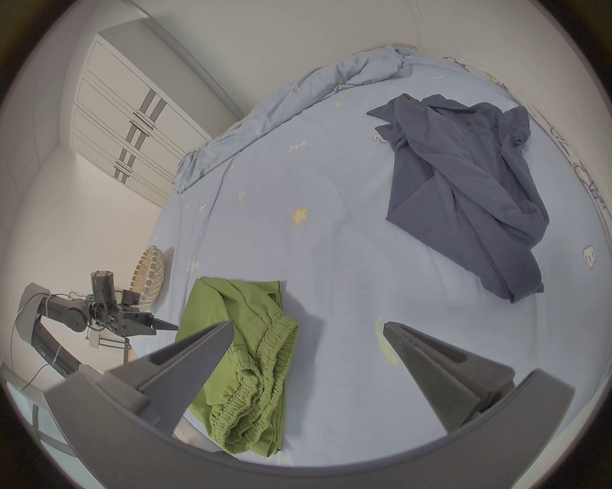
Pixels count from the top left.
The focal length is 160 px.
Of the surface at 161,265 and the surface at 422,287, the camera is closer to the surface at 422,287.
Relative to the camera, the surface at 396,206 sits at a depth of 20.9cm.
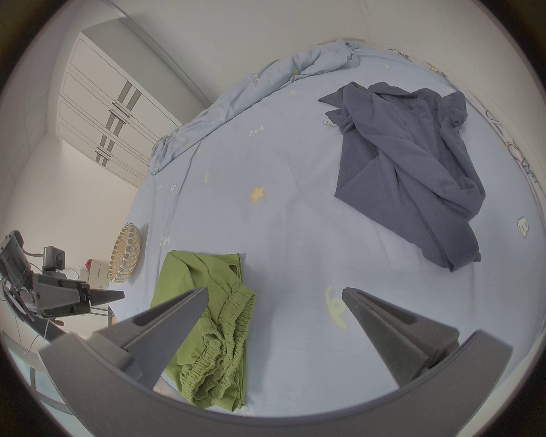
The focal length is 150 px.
Of the surface at 140,230 and the surface at 264,134, the camera is closer to the surface at 264,134.
Relative to the camera, the surface at 294,156 sits at a depth of 28.5cm.
